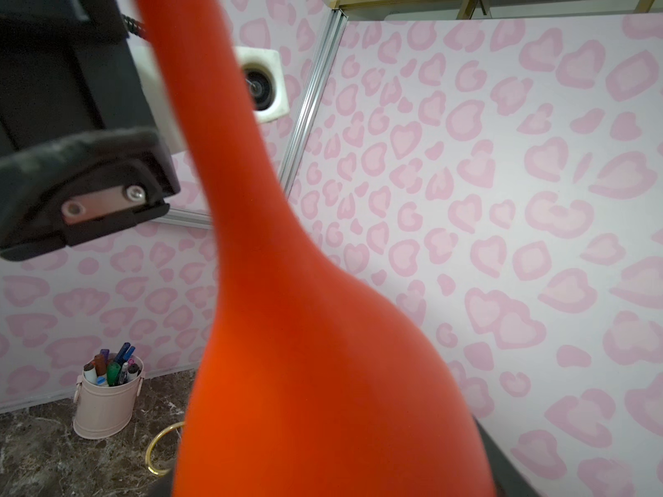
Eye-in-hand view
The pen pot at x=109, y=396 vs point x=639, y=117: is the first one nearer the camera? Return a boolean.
False
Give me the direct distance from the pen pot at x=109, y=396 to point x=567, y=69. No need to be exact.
929 mm.
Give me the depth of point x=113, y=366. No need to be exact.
564 mm.
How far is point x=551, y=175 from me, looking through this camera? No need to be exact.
421 mm.
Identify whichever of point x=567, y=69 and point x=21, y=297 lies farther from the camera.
Point x=21, y=297.
